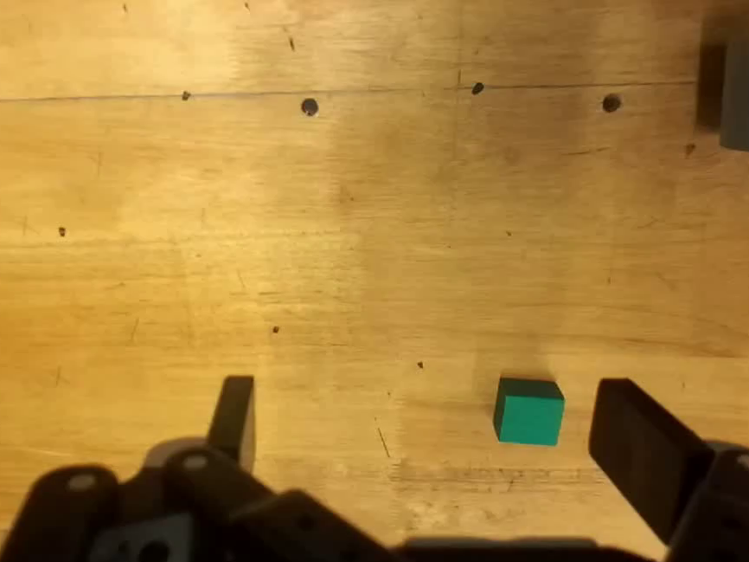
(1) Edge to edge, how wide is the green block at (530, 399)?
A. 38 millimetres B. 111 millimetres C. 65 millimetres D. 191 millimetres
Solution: A.
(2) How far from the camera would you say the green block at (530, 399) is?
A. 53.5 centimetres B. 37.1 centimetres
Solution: B.
